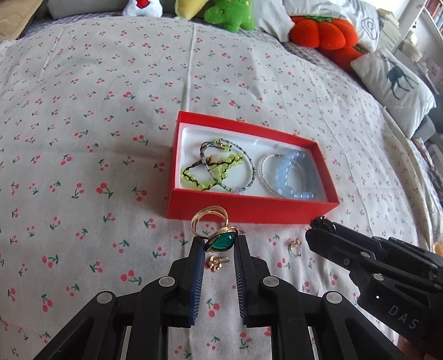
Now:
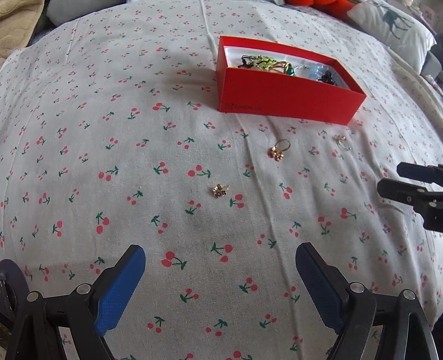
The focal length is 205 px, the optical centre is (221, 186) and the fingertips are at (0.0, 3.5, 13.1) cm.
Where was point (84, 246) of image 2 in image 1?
[33, 317]
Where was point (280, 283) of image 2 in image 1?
out of view
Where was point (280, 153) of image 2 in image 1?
[218, 264]
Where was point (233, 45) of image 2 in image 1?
[195, 124]
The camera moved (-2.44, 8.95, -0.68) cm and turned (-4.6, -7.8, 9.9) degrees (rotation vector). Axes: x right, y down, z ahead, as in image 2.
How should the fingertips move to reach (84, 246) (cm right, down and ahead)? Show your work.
Match in image 1: (33, 317)
Lens distortion: too large to triangulate
Depth ~ 12.9 cm
Right of the camera ~ -10.9 cm
Down from the camera ~ 4.7 cm
Offset = (right, down, depth) - fingertips = (-10.9, 4.7, 12.9) - (0.0, 3.5, 13.1) = (-10.9, 1.2, -0.2) cm
Is that point where the fingertips would close? no
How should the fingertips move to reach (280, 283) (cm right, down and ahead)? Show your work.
Match in image 1: out of view, so can't triangulate
Depth ~ 12.9 cm
Right of the camera ~ 4.1 cm
Down from the camera ~ 6.9 cm
Offset = (right, down, depth) - fingertips = (4.1, 6.9, 12.9) - (0.0, 3.5, 13.1) = (4.1, 3.4, -0.2) cm
Is that point where the fingertips would close? no
